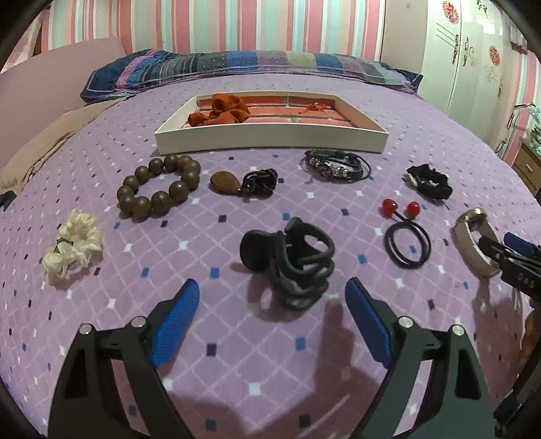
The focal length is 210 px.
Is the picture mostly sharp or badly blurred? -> Mostly sharp
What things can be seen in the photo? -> A beaded bracelet, a tray with brown fabric in it, several small dark items, a cream scrunchie, a dotted bedspread, a folded plaid cloth, striped curtains and black gripper fingers
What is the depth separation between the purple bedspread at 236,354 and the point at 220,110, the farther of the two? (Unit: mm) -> 169 mm
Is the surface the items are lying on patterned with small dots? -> Yes, it is.
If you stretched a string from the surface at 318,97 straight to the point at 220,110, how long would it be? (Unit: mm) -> 269 mm
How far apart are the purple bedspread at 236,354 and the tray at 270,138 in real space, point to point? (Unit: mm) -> 237 mm
